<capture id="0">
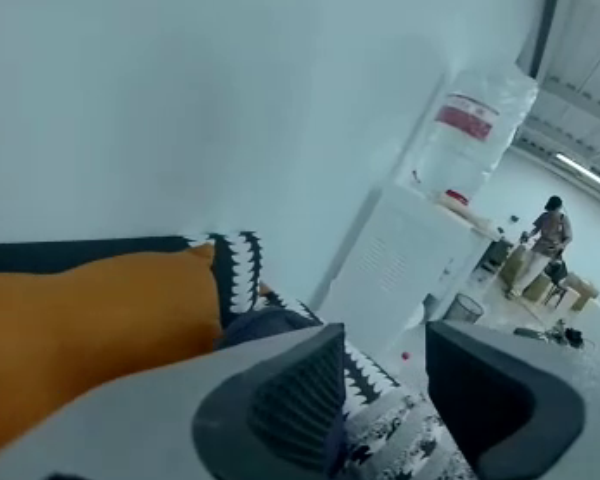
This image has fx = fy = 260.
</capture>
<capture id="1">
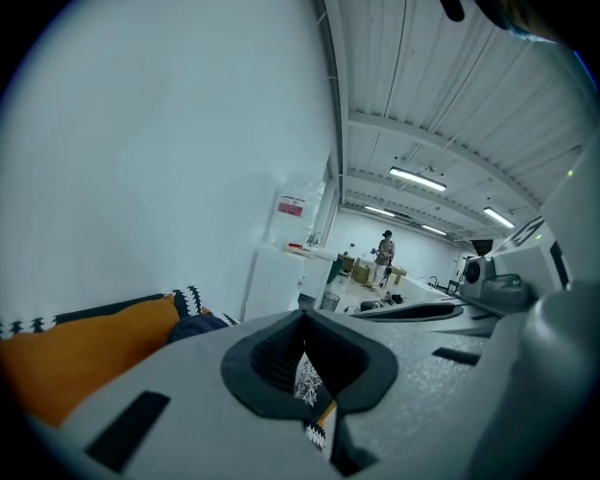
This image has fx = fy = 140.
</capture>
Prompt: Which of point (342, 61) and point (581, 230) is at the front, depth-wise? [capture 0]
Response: Point (342, 61).

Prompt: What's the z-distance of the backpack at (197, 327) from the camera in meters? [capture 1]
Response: 0.28 m.

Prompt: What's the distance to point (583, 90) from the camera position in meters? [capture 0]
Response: 1.65 m.

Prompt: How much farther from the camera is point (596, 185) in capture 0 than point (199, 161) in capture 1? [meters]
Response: 2.55 m.

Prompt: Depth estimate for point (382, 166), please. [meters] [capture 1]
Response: 2.91 m.

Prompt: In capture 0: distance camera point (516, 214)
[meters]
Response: 4.13 m.

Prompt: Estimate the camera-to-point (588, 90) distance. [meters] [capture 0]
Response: 1.57 m.

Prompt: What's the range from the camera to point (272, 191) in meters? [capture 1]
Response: 0.93 m.

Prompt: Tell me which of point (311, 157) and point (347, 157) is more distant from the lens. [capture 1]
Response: Point (347, 157).

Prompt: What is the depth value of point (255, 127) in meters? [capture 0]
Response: 0.40 m.

